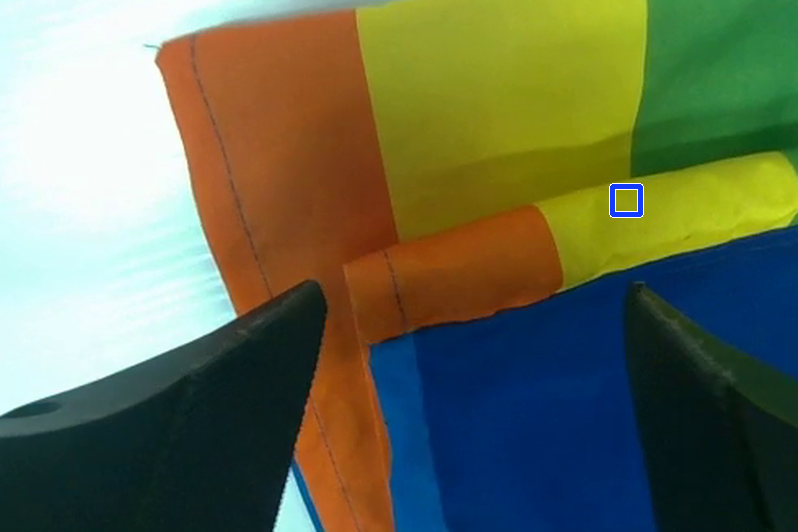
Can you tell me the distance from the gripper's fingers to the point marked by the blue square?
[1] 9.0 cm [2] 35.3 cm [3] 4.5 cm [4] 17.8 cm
[3]
